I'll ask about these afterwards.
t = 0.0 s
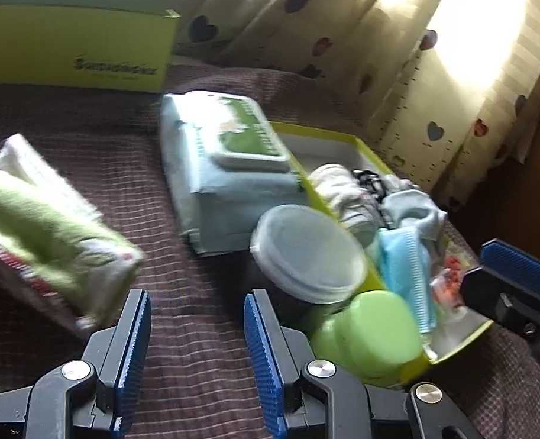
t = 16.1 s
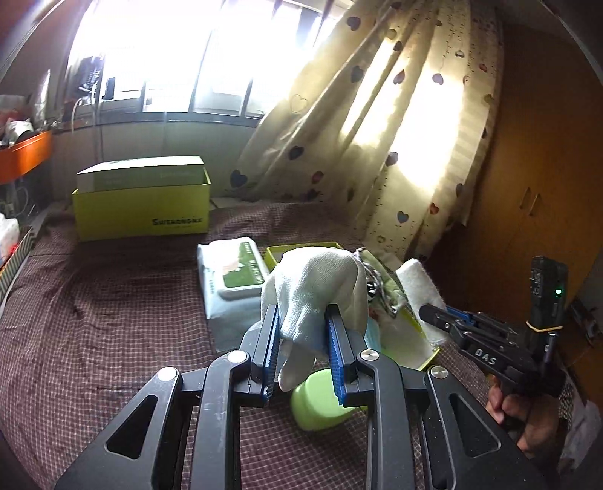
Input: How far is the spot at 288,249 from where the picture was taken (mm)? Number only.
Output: 401
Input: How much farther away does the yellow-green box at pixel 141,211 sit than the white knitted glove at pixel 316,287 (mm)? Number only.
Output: 221
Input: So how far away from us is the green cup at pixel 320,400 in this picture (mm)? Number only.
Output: 169
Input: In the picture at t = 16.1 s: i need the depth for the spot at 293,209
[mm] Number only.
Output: 519
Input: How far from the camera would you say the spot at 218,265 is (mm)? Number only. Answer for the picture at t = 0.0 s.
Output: 251
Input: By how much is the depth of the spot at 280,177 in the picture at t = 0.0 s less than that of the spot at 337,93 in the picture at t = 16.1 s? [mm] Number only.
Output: 221
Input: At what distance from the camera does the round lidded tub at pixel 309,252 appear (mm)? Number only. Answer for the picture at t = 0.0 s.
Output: 209
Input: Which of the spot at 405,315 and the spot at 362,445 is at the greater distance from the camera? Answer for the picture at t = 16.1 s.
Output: spot at 405,315
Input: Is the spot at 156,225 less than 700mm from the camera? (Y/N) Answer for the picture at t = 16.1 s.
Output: Y
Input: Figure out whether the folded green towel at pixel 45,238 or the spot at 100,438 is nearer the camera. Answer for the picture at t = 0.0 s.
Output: spot at 100,438
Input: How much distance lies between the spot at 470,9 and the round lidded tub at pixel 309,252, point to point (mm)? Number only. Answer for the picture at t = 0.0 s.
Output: 870
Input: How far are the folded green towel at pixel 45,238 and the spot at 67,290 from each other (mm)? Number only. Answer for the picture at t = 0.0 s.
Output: 31
